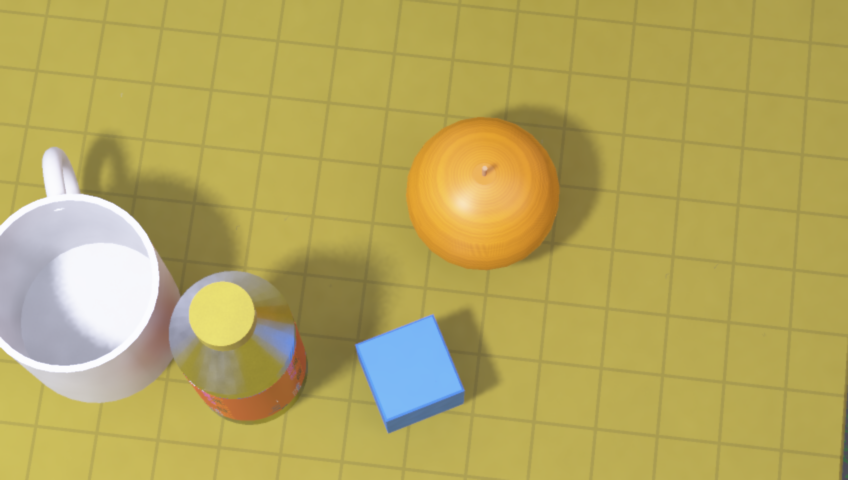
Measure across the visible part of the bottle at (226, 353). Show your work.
Real size: about 5.8 cm
Edge pixels: (181, 370), (296, 327)
Size in pixels = sqrt((296 - 181)^2 + (370 - 327)^2) = 123 px
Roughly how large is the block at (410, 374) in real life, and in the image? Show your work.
Real size: about 5.0 cm
Edge pixels: (393, 330), (428, 417)
Size in pixels = sqrt((428 - 393)^2 + (417 - 330)^2) = 94 px
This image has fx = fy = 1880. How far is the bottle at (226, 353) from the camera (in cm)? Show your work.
Depth = focal length * real size / size in pixels = 1880 * 5.8 / 123 = 88.7 cm
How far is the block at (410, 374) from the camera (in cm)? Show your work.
Depth = focal length * real size / size in pixels = 1880 * 5.0 / 94 = 100.0 cm
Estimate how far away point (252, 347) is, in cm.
87.4
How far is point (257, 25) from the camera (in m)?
1.04
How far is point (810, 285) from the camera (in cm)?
100.0
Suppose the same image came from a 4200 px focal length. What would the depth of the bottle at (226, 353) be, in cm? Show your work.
Depth = focal length * real size / size in pixels = 4200 * 5.8 / 123 = 198.0 cm
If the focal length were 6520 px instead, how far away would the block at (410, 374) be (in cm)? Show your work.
Depth = focal length * real size / size in pixels = 6520 * 5.0 / 94 = 346.8 cm
